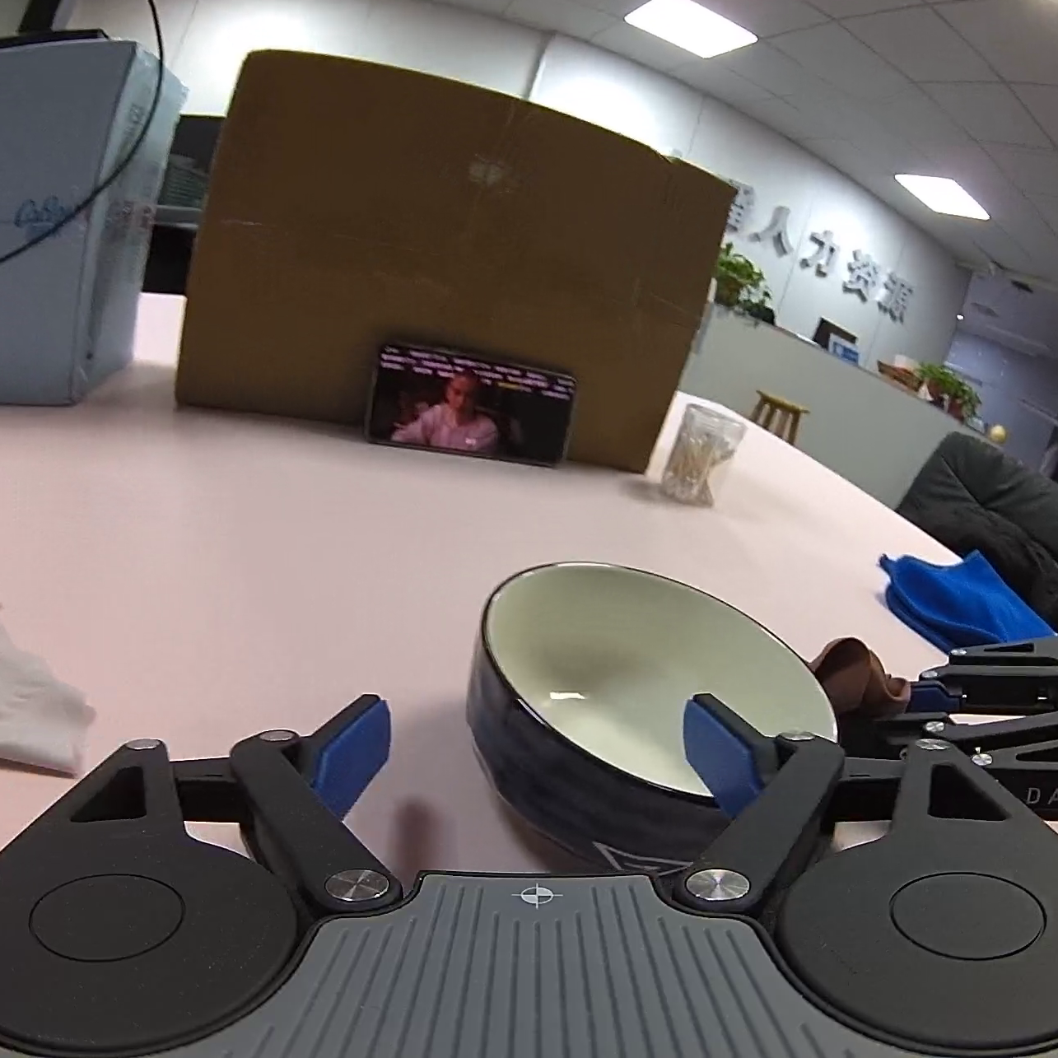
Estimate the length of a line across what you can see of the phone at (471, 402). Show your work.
Real size ≈ 7.7 cm
Edges: (464, 454), (478, 355)
Apparent size = √((478 - 464)² + (454 - 355)²) = 100 px
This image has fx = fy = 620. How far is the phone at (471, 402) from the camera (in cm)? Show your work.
Depth = focal length × real size / apparent size = 620 × 7.7 / 100 = 47.7 cm
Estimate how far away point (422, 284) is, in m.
0.42
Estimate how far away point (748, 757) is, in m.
0.10
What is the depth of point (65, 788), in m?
0.12
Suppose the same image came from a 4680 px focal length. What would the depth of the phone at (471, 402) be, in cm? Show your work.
Depth = focal length × real size / apparent size = 4680 × 7.7 / 100 = 360.4 cm
